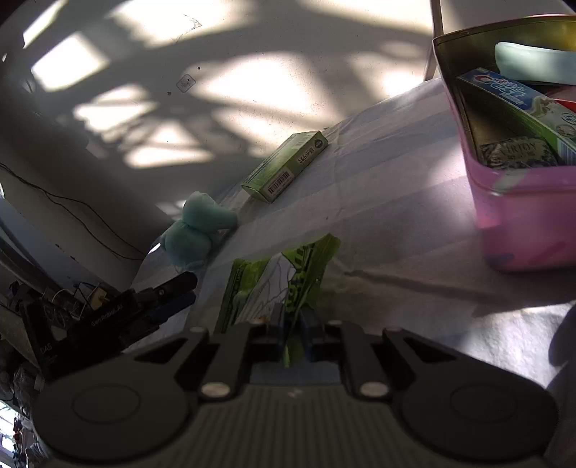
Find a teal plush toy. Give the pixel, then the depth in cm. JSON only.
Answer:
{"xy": [196, 227], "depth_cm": 34.5}

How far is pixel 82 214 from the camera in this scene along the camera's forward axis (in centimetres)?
62.0

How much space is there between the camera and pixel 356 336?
87 millimetres

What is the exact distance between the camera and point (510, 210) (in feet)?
0.28

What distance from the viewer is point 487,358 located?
9.9 centimetres

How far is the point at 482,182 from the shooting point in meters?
0.09

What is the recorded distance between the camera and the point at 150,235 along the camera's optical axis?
2.266ft

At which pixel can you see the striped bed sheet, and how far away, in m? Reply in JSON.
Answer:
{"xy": [396, 230], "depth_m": 0.189}

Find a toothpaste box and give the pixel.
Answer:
(518,104)

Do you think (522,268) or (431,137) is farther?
(431,137)

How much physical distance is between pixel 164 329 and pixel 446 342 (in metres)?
0.34

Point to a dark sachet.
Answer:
(518, 153)

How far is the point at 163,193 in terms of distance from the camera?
0.57m

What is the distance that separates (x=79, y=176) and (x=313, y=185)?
0.66m

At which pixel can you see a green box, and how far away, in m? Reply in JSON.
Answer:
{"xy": [286, 166], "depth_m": 0.342}

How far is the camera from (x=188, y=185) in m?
0.55

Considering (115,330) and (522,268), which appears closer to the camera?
(522,268)

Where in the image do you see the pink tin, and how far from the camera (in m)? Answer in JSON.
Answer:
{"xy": [522, 216], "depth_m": 0.083}

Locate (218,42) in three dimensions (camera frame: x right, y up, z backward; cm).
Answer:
(-11.8, 31.7, -30.9)

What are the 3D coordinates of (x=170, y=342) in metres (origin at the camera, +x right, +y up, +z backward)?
(-0.042, -0.031, -0.079)

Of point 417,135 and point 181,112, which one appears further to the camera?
point 181,112

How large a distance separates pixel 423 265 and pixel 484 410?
0.13m

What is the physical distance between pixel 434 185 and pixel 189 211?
0.30 metres
